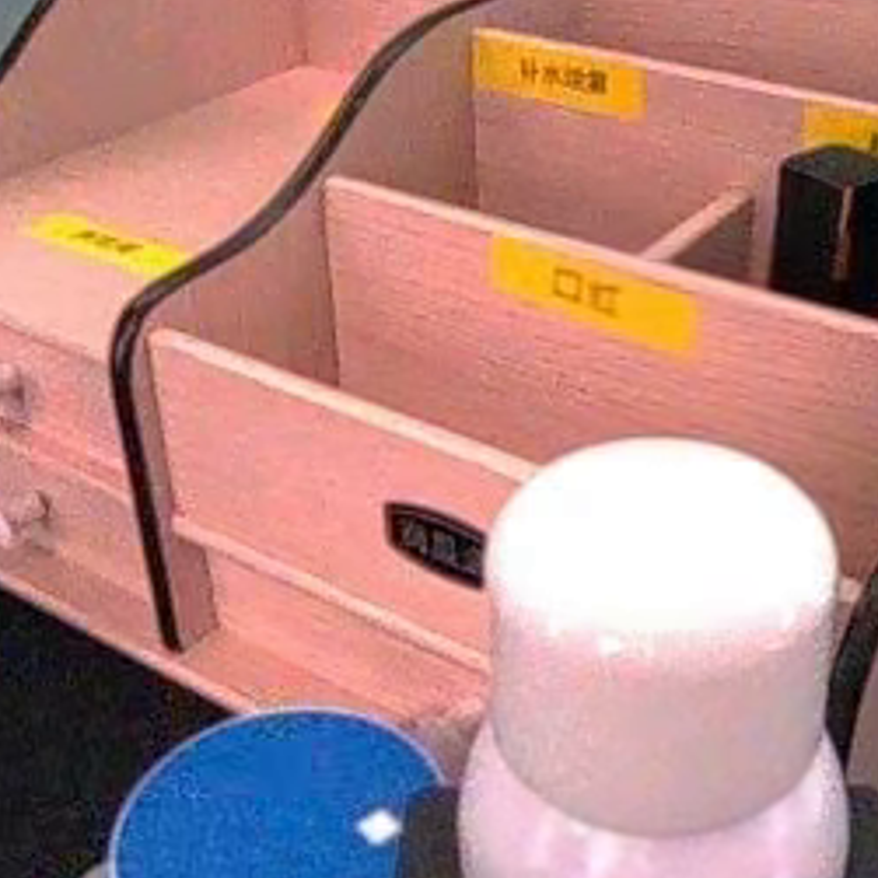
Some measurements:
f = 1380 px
[request] how wide would u say the lid at (666, 578) is
Give it in m. Round it. Leave out the unit.
[reply] 0.03
